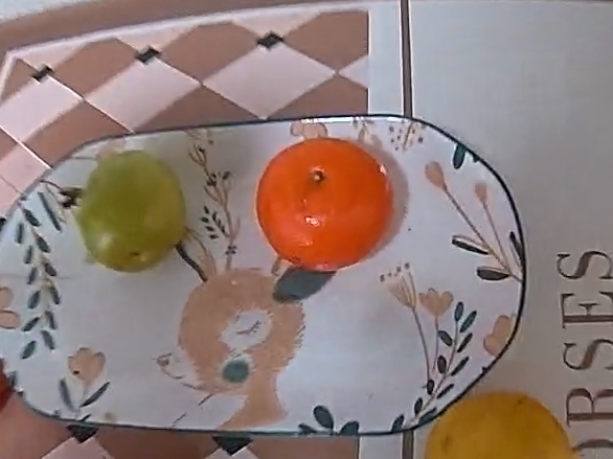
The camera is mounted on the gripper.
Question: Judging by the image, how wide do you think the orange fruit at pixel (323, 191) is? [cm] Tell me briefly.
Answer: Probably around 6.0 centimeters.

Question: what is distance of the patterned plate to the camera
[cm] Tell me briefly.
Answer: 31.0 centimeters.

Question: Which is at a greater distance from the camera, the orange fruit at pixel (323, 191) or the lemon at pixel (498, 456)? Tell me briefly.
Answer: My answer is the orange fruit.

